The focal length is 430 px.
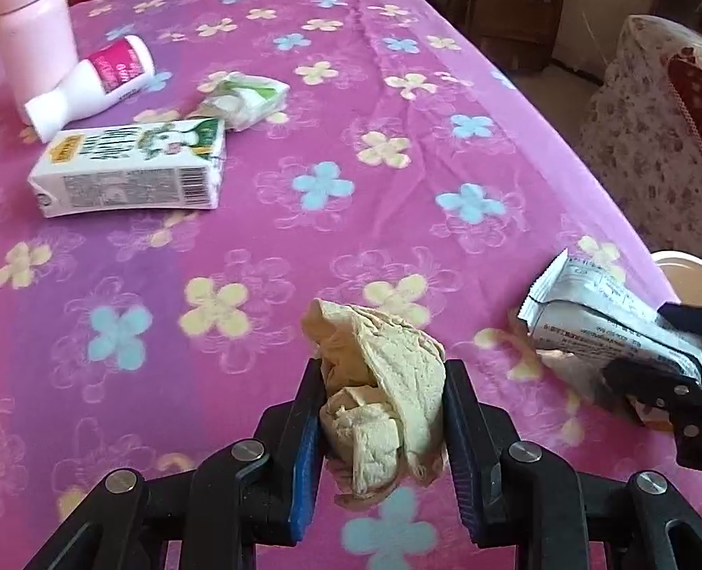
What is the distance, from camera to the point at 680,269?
379mm

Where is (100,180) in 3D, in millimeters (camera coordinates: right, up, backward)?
(-141, 56, -205)

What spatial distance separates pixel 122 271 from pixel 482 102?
31.2cm

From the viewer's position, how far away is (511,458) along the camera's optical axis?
74 millimetres

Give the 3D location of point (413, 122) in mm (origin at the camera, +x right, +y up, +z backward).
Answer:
(46, 123, -306)

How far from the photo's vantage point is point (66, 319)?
18.9cm

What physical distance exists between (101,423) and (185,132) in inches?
6.37

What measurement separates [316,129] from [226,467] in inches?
10.30

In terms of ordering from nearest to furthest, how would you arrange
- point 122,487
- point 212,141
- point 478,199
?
point 122,487 → point 212,141 → point 478,199

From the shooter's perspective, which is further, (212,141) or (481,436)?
(212,141)

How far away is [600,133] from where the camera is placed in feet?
2.75

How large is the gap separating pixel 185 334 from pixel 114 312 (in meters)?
0.04

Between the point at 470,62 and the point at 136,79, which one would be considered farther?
the point at 470,62

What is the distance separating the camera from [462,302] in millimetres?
217

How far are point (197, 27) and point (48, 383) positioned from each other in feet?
1.31

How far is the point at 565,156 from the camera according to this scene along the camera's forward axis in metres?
0.31

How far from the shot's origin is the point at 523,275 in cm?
23.1

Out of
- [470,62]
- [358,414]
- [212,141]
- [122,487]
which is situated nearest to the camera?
[122,487]

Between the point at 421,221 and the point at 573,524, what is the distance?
0.685 feet

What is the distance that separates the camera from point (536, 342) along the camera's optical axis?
0.667 ft

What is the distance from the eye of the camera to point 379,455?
8.7cm

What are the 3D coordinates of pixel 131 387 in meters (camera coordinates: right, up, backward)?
(-0.102, -0.047, -0.175)

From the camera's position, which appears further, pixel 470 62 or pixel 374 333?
pixel 470 62
